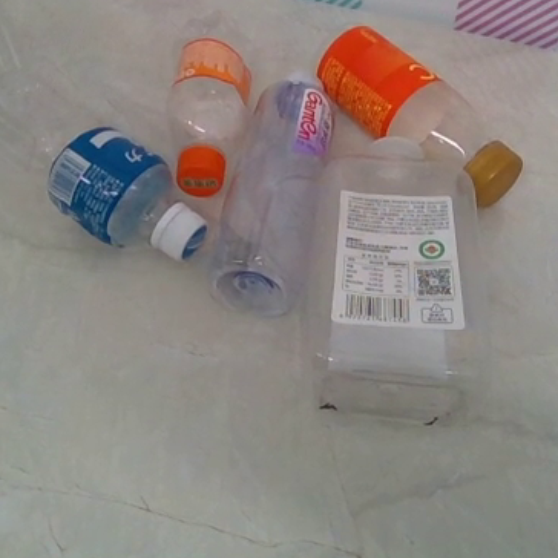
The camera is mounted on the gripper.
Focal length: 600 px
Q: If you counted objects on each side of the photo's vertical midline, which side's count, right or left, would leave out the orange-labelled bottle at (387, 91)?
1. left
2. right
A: 1
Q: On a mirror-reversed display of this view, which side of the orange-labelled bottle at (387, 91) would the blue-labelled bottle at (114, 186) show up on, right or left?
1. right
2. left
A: 1
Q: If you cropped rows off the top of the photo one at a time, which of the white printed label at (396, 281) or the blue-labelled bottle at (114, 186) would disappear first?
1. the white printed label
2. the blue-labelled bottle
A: 2
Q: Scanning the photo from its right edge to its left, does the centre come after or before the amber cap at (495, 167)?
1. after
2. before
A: 1
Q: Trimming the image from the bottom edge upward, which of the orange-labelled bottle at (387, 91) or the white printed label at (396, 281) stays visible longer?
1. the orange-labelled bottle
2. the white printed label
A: 1
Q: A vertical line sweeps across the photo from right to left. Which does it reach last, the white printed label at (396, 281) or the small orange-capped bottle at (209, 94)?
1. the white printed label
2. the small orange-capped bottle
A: 2
